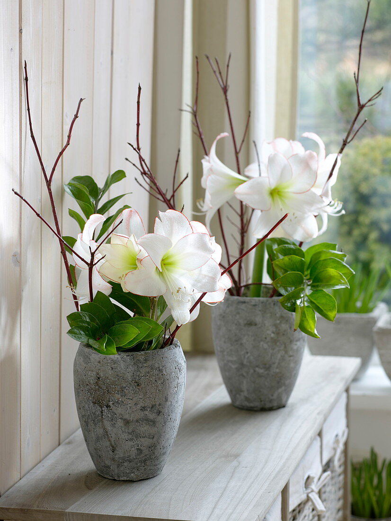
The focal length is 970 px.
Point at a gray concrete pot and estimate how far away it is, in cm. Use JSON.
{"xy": [129, 408], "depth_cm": 141.0}
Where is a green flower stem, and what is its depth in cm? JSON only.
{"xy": [257, 270], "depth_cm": 180.8}
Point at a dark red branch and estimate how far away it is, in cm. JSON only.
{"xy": [68, 140], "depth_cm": 142.4}
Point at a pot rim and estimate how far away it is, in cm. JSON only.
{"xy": [139, 353], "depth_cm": 141.3}
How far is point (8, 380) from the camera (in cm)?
143.0
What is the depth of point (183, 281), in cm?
135.4
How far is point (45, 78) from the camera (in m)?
1.512
